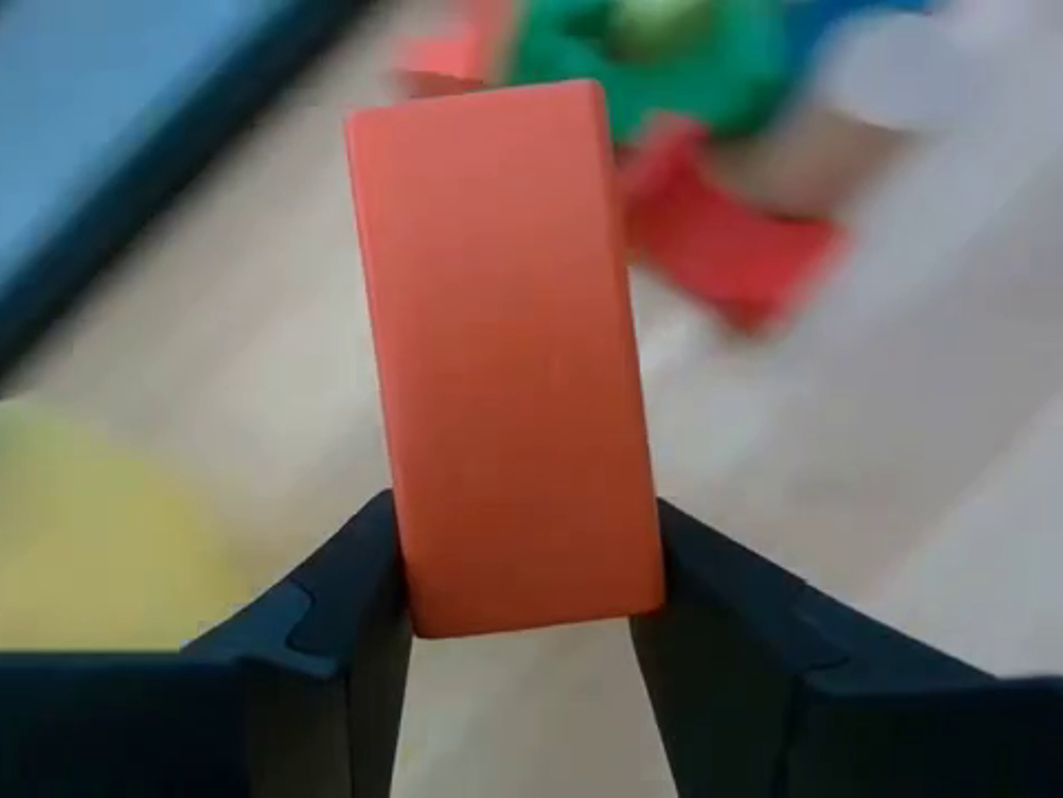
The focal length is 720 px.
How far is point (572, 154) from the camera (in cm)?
7.5
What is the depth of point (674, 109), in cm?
21.2
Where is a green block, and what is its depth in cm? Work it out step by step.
Location: (716, 80)
Edge pixels: (508, 72), (785, 72)
Size in pixels = 785 - 508 = 277 px
Real size: about 8.0 cm
Depth = focal length * real size / size in pixels = 720 * 8.0 / 277 = 20.8 cm
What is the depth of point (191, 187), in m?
0.250
